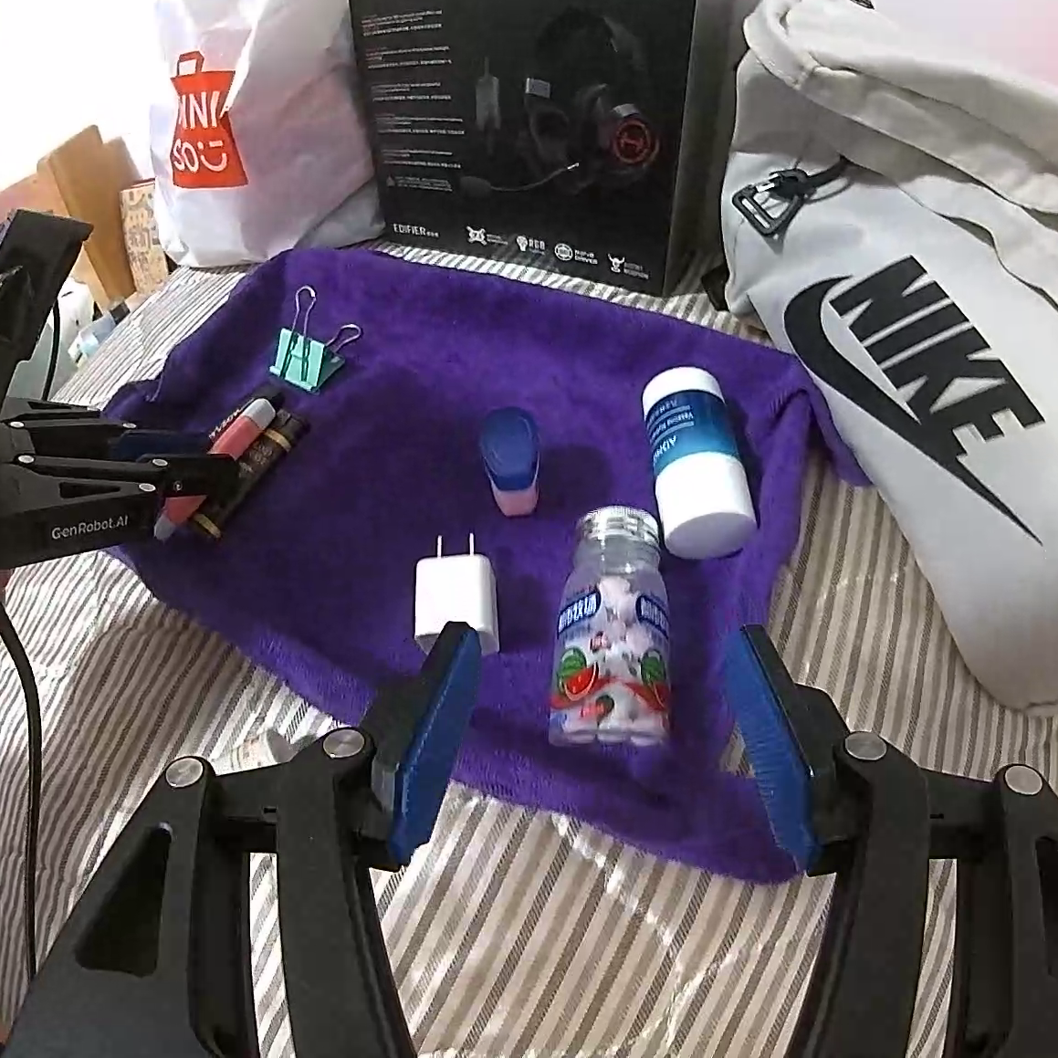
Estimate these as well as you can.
Question: Tell me how far it is between the towel at pixel 307,581 and the white plug at pixel 454,586. Measure in millimeters.
Answer: 77

Question: To pick up the white jar at pixel 702,491, how wide is it across? Measure in millimeters.
Answer: 33

